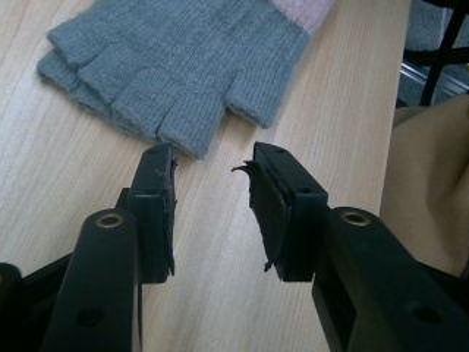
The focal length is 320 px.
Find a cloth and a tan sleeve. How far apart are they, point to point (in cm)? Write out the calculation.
Cloth: at (159, 62), depth ≈ 16.9 cm
Tan sleeve: at (441, 213), depth ≈ 20.3 cm
Difference across the image ≈ 19.8 cm
Depth difference = 20.3 − 16.9 = 3.4 cm
Straight-line distance = √(difference across the image² + depth difference²) = √(19.8² + 3.4²) = 20.1 cm
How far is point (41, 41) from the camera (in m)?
0.165
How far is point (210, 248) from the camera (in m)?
0.156
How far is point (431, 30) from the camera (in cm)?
107.1
